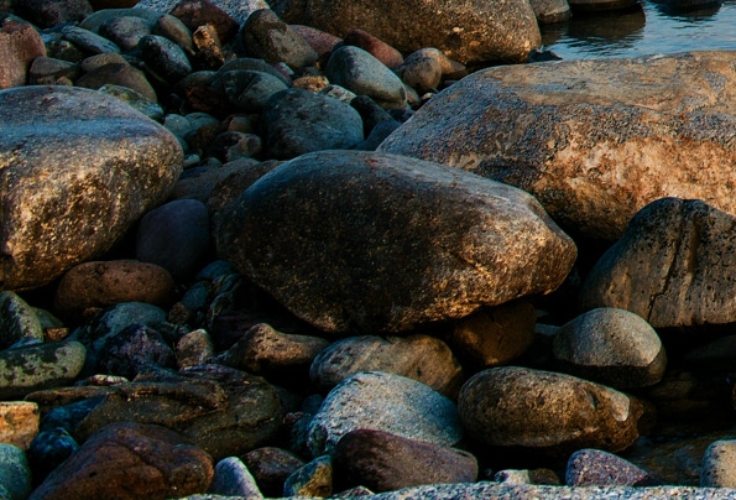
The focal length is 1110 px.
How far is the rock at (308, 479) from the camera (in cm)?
435.9
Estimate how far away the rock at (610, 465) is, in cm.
457.0
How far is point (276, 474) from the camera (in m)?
4.61
